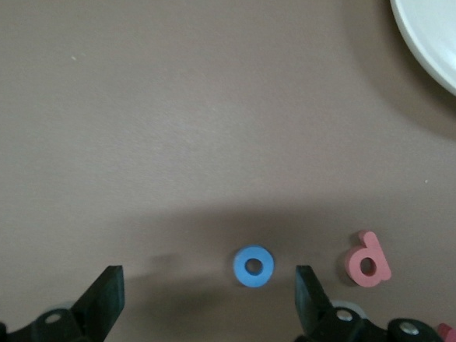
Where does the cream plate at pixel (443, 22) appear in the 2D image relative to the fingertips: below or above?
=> In the 2D image, the cream plate at pixel (443, 22) is above the fingertips.
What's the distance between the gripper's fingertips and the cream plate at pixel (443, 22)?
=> I'd put it at 22.7 cm.
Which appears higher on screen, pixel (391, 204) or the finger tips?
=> In the shot, pixel (391, 204) appears higher than the finger tips.
